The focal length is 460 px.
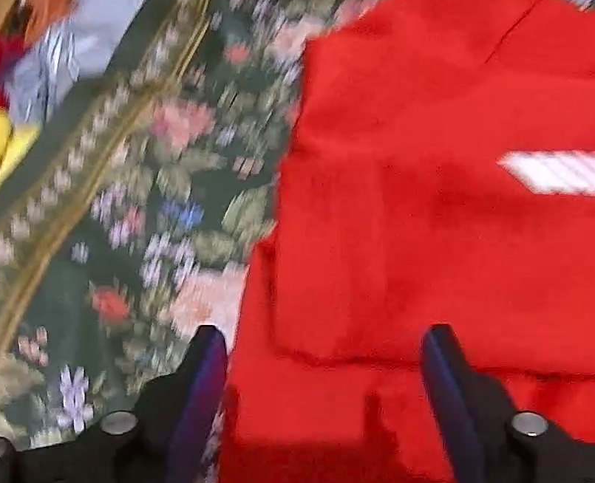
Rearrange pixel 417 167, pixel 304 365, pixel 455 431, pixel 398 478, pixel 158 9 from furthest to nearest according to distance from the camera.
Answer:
pixel 158 9, pixel 417 167, pixel 304 365, pixel 398 478, pixel 455 431

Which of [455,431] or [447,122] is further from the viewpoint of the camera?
[447,122]

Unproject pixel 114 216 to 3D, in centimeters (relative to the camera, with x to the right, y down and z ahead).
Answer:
(-10.4, -1.3, 24.3)

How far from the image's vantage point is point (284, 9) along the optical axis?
1.197 feet

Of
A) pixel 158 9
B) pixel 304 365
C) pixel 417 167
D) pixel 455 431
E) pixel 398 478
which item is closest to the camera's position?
pixel 455 431

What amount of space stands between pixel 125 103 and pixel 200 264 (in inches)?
5.70

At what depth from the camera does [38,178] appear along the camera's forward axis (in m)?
0.235

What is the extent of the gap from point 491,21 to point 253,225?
230 mm

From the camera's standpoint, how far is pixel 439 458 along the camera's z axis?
6.56 inches

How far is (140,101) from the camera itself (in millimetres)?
303

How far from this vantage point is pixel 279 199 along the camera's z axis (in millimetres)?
235

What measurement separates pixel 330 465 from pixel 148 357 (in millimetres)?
91

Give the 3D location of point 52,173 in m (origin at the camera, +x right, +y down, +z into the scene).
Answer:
(-0.148, -0.040, 0.243)

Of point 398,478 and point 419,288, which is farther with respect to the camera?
point 419,288

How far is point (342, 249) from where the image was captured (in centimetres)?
21.9

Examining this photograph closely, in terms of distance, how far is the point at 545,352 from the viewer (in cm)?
18.3

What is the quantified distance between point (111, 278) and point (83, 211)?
0.052 metres

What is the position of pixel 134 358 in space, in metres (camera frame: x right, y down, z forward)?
(-0.072, 0.052, 0.186)

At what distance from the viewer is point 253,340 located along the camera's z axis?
0.644 ft

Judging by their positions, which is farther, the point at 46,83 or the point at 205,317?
the point at 46,83

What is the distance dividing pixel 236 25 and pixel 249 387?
12.09 inches

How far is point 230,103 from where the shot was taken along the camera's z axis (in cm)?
32.3

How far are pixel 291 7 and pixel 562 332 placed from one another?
338 millimetres
